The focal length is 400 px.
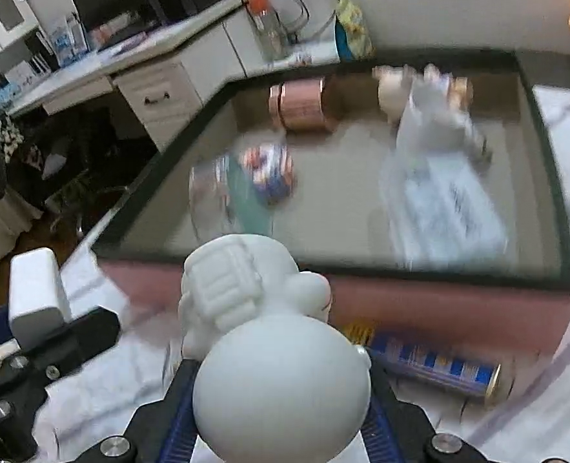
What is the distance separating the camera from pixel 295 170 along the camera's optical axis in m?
0.324

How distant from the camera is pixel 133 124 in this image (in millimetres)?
2244

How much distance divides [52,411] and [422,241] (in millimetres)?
265

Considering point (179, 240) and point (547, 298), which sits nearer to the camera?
point (547, 298)

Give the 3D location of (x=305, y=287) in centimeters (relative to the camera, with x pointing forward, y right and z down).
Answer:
(11.0, 0.6, 1.6)

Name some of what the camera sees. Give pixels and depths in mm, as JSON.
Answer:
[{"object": "copper tin", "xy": [301, 104], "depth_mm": 334}, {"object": "flat packet", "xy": [452, 210], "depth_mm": 197}, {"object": "white plaster figurine", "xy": [272, 365], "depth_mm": 86}]

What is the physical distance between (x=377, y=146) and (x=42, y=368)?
0.920ft

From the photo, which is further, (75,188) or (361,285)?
(75,188)

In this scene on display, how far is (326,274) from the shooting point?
0.569 ft

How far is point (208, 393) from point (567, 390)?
0.162m

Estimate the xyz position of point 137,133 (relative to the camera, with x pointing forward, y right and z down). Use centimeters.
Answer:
(229.0, -89.7, -61.9)

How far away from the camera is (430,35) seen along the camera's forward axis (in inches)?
46.11

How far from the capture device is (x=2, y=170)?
1.399 m

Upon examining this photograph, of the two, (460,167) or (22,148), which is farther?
(22,148)

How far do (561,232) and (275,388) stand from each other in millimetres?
147

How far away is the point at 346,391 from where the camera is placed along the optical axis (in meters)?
0.087

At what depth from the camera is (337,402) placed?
86mm

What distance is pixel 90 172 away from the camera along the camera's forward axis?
5.828 ft
